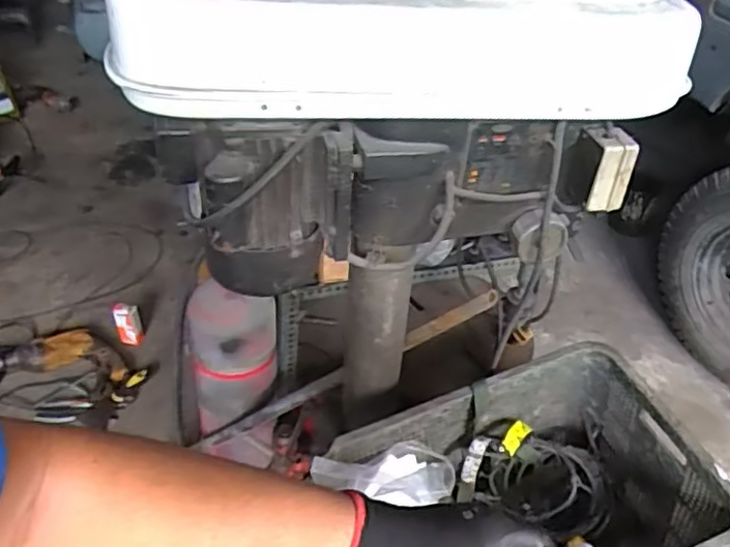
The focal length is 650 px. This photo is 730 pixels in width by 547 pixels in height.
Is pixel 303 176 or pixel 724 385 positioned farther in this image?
pixel 724 385

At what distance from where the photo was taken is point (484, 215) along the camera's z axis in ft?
2.910

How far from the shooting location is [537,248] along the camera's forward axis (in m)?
0.893

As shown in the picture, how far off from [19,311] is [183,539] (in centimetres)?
175.2

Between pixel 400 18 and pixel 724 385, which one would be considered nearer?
pixel 400 18

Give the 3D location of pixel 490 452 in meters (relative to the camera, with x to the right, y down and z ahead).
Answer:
(0.202, 0.281, 1.023)

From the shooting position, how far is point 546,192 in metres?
0.863

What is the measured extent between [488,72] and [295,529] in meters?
0.497

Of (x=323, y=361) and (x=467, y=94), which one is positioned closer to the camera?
(x=467, y=94)

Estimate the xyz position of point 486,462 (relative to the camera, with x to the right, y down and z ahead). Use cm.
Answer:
(19.5, 29.8, 102.7)

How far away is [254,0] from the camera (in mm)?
618

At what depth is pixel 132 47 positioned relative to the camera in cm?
65.8

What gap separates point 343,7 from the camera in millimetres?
623

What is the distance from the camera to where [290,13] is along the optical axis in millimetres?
621

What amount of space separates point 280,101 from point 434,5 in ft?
0.613

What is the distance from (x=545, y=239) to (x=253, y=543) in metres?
0.592

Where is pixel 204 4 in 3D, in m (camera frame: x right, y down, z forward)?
(-0.147, -0.252, 0.612)

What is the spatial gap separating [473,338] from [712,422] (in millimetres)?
893

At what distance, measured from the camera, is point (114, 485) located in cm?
39.0

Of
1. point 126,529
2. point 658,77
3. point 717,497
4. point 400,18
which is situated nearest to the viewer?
point 126,529

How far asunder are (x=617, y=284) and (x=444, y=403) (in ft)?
4.484

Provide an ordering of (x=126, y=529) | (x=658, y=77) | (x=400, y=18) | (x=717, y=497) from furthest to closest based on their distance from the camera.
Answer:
1. (x=717, y=497)
2. (x=658, y=77)
3. (x=400, y=18)
4. (x=126, y=529)

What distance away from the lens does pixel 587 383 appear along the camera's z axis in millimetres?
1075
